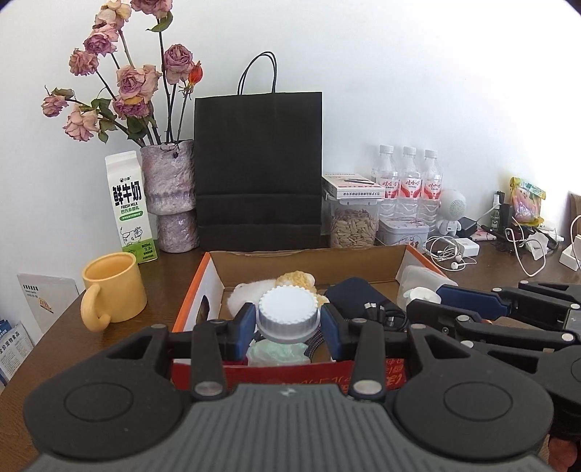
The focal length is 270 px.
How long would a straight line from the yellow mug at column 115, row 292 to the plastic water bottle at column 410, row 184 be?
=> 62.8 centimeters
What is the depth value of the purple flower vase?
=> 48.8 centimeters
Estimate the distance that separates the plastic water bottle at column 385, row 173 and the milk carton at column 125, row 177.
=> 56.1 centimeters
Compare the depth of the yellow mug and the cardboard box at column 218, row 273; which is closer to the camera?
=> The yellow mug
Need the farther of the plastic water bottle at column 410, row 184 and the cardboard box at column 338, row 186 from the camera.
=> The plastic water bottle
